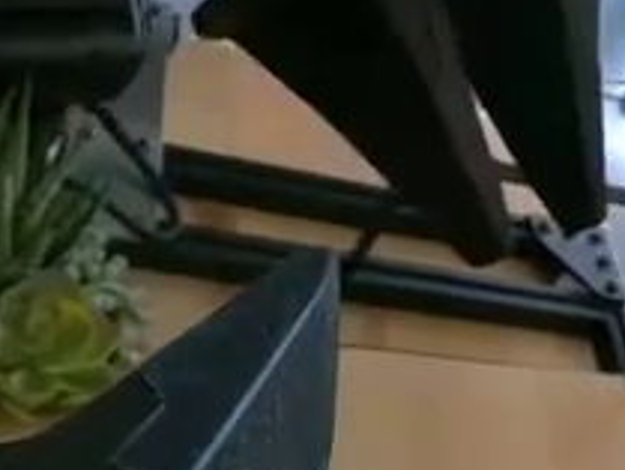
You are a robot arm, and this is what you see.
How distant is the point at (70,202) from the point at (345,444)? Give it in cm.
15.9
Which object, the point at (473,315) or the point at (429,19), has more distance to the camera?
point at (473,315)
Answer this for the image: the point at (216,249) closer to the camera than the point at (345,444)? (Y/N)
N
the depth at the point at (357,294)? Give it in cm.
54.3
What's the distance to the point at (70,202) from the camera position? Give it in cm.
41.3
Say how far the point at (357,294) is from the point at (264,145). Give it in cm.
11.6
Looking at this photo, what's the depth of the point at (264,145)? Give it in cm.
59.7
